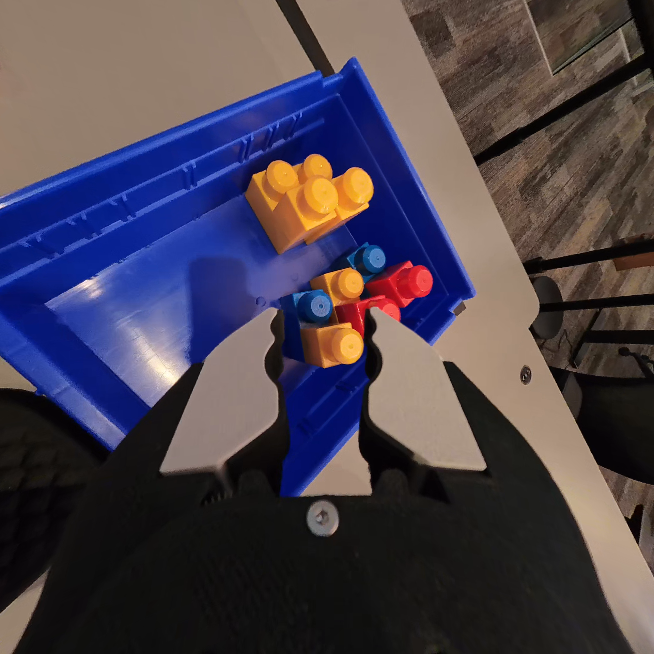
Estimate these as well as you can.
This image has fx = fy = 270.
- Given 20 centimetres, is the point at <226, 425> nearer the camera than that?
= yes
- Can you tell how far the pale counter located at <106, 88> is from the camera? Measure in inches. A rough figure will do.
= 9
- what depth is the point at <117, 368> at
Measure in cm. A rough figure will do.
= 22
